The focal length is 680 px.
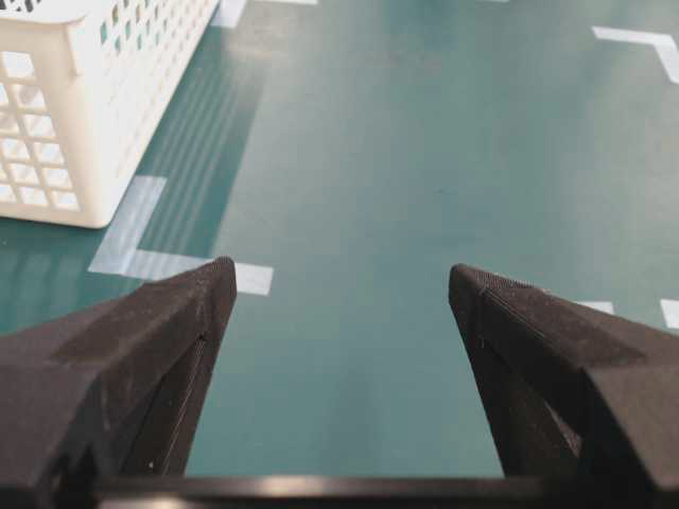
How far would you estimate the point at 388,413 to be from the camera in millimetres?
286

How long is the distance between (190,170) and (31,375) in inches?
11.93

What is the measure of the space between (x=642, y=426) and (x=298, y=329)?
23.6 centimetres

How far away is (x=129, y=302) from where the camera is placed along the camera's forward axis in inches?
5.04

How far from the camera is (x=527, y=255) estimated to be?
356mm

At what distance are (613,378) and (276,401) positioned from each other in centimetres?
21.0

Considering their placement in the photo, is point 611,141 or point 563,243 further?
point 611,141

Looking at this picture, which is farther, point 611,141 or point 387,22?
point 387,22

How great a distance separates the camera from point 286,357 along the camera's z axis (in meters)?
0.301

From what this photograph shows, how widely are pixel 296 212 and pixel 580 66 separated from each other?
266 mm

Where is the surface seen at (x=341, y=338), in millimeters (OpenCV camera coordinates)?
(6, 41, 310)

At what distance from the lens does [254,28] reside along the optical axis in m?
0.498

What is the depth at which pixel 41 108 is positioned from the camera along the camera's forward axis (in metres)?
0.282

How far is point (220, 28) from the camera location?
1.621 ft

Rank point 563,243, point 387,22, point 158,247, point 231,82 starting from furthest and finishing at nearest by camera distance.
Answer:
point 387,22 > point 231,82 > point 563,243 > point 158,247

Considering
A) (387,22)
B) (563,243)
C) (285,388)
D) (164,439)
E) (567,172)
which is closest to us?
(164,439)

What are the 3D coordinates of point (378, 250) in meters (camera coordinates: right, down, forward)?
(0.026, 0.000, 0.351)

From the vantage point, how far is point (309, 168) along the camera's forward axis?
15.43 inches

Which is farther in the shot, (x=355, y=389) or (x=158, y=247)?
(x=158, y=247)

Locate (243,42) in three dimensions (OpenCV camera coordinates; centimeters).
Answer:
(-6.0, -14.8, 48.2)

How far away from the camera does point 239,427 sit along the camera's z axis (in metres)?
0.276

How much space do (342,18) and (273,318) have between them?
293mm

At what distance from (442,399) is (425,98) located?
230mm
